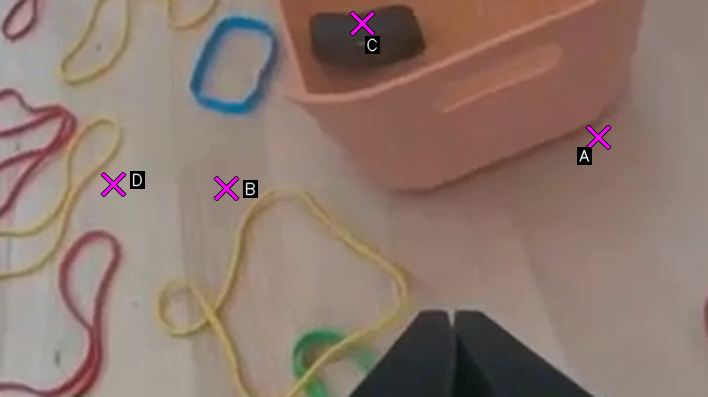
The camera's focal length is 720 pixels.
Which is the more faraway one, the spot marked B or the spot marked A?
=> spot marked B
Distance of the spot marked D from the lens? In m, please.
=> 0.368
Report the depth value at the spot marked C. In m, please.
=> 0.333
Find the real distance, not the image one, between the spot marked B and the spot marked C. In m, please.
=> 0.099
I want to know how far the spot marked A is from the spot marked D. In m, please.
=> 0.234
